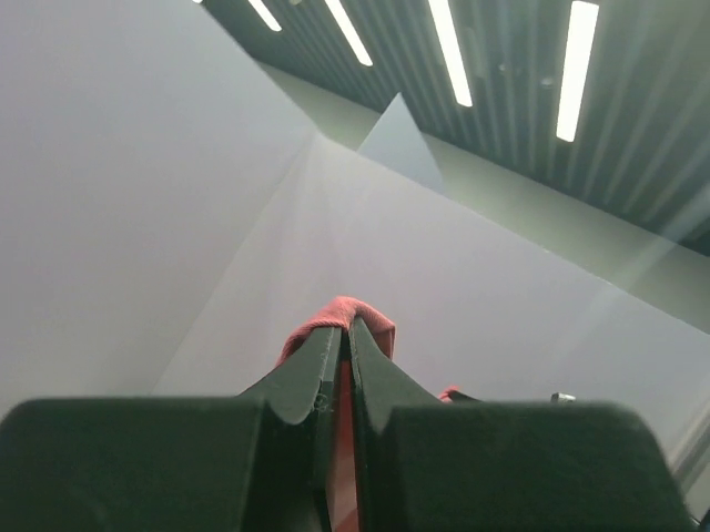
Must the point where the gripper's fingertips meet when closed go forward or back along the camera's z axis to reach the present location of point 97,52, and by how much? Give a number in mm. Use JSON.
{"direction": "forward", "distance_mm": 554}

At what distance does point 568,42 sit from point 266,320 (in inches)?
115.22

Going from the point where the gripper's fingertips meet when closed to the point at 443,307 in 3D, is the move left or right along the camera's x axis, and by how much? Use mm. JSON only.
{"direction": "right", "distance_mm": 216}

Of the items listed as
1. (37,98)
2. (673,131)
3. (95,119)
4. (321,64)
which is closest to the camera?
(37,98)

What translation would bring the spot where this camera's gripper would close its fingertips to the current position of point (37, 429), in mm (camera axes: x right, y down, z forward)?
(-22, -6, -117)

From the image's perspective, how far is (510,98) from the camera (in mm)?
3612

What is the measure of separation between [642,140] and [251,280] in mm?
3359

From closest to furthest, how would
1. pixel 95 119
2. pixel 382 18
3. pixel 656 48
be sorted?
pixel 95 119
pixel 656 48
pixel 382 18

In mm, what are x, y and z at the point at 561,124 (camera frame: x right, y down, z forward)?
(1768, -1193, 3537)

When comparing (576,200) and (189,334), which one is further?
(576,200)

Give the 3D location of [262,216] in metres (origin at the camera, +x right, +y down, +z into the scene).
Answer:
(-0.228, -0.145, 1.185)

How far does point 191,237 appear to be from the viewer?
1054 mm

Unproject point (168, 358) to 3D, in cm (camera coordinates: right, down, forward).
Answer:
(-48.9, 24.3, 119.0)

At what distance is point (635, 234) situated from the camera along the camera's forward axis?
13.078 ft

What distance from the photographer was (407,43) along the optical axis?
3726mm

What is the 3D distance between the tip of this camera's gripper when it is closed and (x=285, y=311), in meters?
0.968

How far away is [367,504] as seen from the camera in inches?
2.43

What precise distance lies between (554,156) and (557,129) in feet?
1.261

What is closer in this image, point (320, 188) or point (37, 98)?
point (37, 98)

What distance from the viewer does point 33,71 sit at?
65.2 centimetres

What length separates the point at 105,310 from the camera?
963 millimetres

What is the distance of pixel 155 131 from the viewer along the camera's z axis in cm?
85.4

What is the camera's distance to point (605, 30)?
2660mm

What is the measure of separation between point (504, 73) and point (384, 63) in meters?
1.221

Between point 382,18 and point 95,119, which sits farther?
point 382,18

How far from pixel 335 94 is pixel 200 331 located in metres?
4.480

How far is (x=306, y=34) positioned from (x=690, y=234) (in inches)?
160.25
